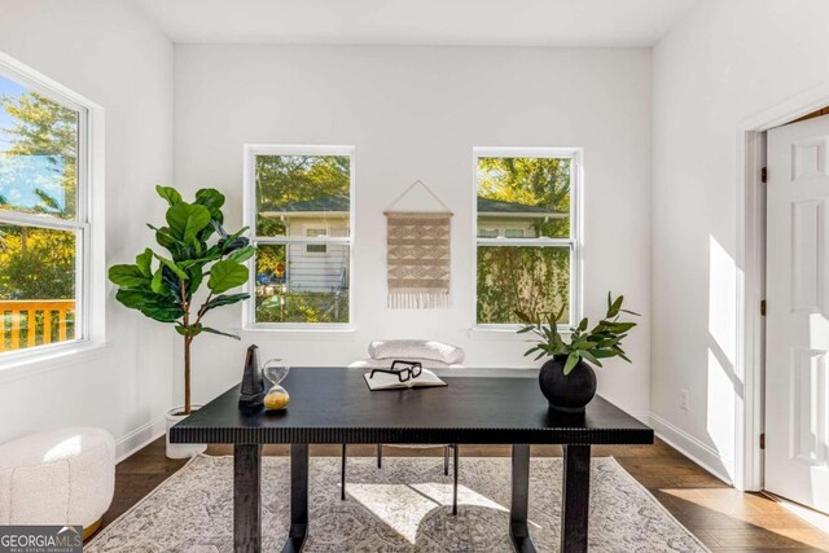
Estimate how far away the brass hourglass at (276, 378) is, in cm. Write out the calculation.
Edge pixels: (276, 358), (276, 411)
Physical size: about 18.6 cm
Size in pixels = 411 - 358 = 53 px
Focal length: about 440 px
Depth = focal length * physical size / size in pixels = 440 * 18.6 / 53 = 154.4 cm
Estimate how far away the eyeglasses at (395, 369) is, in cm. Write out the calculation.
Edge pixels: (372, 368), (422, 372)
Physical size: about 22.1 cm
Size in pixels = sqrt((422 - 372)^2 + (372 - 368)^2) = 50 px
Depth = focal length * physical size / size in pixels = 440 * 22.1 / 50 = 194.5 cm
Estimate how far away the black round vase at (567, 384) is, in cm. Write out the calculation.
Edge pixels: (538, 382), (597, 382)
Physical size: about 20.5 cm
Size in pixels = 597 - 538 = 59 px
Depth = focal length * physical size / size in pixels = 440 * 20.5 / 59 = 152.9 cm
